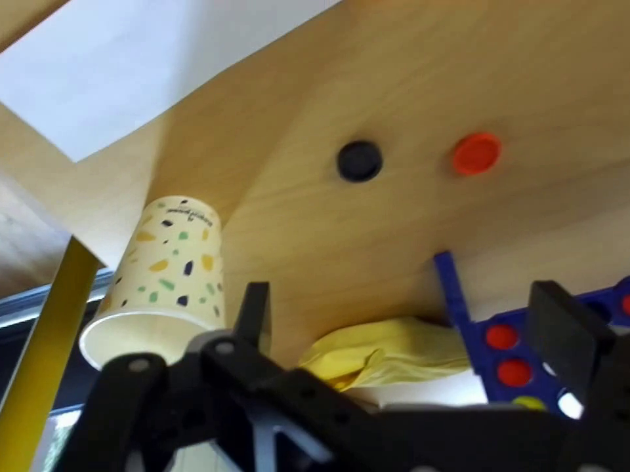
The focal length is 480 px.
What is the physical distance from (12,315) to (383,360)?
187.1 cm

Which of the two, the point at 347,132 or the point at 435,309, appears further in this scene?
the point at 435,309

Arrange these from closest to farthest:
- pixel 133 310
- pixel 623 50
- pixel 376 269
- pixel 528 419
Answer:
pixel 528 419 < pixel 133 310 < pixel 623 50 < pixel 376 269

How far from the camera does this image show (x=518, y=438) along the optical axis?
8.8cm

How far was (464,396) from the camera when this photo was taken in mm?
641

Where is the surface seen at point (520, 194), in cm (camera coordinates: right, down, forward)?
(15.6, -3.2, 36.9)

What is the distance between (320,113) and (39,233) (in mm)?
1513

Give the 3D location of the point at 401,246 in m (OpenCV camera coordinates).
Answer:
(0.073, 0.009, 0.405)

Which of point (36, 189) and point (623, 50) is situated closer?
point (623, 50)

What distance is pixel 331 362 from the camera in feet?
1.467

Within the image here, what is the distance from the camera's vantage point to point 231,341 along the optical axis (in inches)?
4.63

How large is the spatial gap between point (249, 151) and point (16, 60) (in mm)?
141

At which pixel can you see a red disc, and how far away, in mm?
(476, 153), 328 mm

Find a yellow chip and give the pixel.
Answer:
(527, 401)

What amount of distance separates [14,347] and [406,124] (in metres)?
2.149

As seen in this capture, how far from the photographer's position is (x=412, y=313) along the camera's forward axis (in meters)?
0.481

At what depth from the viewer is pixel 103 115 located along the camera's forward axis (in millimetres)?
299

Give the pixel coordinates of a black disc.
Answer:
(360,161)

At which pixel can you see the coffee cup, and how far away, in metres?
(171,269), 0.295 metres

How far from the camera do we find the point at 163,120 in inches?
11.97

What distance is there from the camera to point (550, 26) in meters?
0.274
